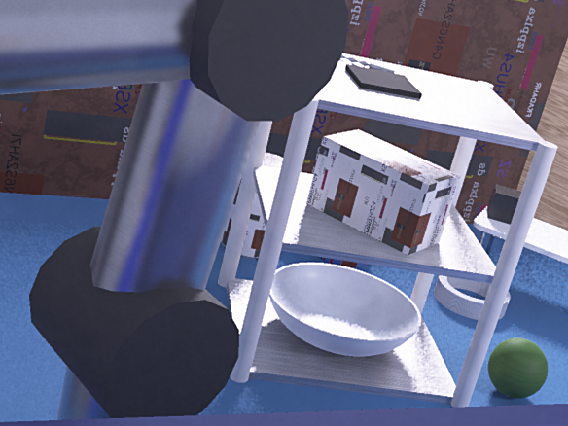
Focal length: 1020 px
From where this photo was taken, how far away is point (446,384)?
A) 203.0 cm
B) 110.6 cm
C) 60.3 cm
B
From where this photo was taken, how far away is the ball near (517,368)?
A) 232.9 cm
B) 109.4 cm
B
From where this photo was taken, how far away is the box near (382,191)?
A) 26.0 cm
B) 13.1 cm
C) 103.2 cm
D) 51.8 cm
C
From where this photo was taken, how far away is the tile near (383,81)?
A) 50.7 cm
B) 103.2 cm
B
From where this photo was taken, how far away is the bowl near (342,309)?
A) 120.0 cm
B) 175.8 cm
A
